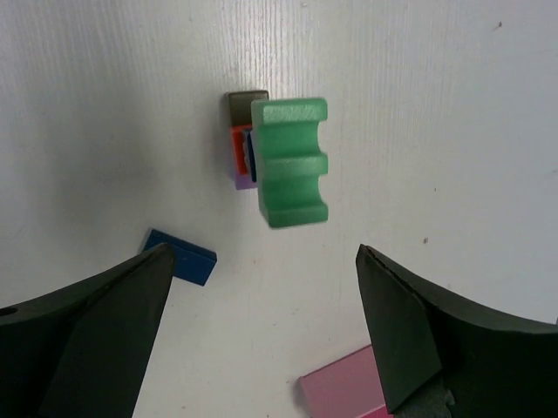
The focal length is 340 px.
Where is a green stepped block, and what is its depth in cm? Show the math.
Location: (291, 161)
Edge pixels: (288, 100), (294, 225)
Size in the image = √((294 - 288)² + (225 - 100)²) = 125 px
Real size ≈ 5.8 cm
Distance from the camera = focal length · real size / size in the image = 340 · 5.8 / 125 = 15.8 cm
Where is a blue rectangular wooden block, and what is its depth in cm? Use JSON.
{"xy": [196, 261], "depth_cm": 29.4}
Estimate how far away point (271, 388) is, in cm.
38.1
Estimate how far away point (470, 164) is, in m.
0.34
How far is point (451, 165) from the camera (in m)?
0.33
